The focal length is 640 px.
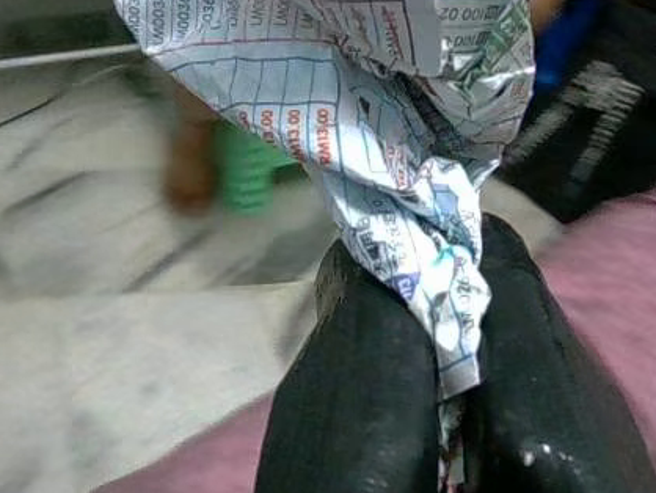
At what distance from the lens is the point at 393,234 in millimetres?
68

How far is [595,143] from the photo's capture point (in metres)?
1.027

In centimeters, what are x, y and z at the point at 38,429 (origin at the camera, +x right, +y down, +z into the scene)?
(-36.8, 23.2, 86.6)

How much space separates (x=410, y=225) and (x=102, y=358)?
0.925 metres

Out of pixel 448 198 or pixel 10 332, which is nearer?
pixel 448 198

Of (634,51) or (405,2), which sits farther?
(634,51)

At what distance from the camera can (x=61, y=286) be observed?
0.996 metres

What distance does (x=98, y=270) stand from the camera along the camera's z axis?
1023mm

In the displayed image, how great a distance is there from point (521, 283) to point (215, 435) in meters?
0.351

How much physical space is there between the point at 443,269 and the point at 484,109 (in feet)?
0.073

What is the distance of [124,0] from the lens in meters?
0.078

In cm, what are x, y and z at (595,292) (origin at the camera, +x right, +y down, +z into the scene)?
(20.9, 3.6, 49.2)

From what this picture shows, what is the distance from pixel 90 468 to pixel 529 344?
88.0 centimetres

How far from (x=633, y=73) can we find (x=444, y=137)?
40.66 inches

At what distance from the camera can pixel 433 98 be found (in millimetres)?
74

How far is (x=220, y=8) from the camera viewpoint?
2.93 inches

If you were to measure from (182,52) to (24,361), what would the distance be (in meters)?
0.945

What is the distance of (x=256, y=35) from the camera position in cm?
7.3

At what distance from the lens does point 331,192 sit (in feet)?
0.233

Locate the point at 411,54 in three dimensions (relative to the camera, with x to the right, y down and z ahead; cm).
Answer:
(0.9, -2.0, 6.6)

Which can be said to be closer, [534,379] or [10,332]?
[534,379]
